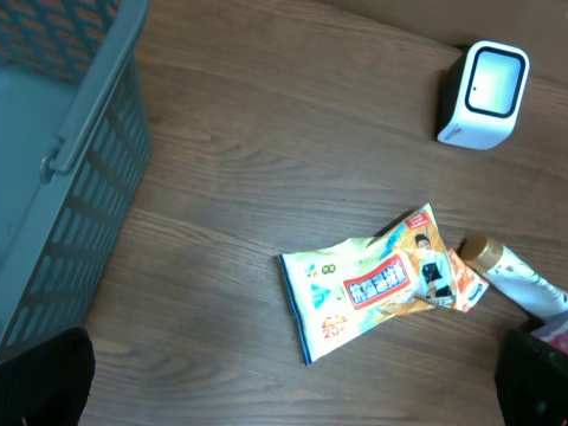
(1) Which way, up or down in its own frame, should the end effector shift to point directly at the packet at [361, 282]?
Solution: Shift down.
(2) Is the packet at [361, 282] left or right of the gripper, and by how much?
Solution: Probably 9.0 cm to the right.
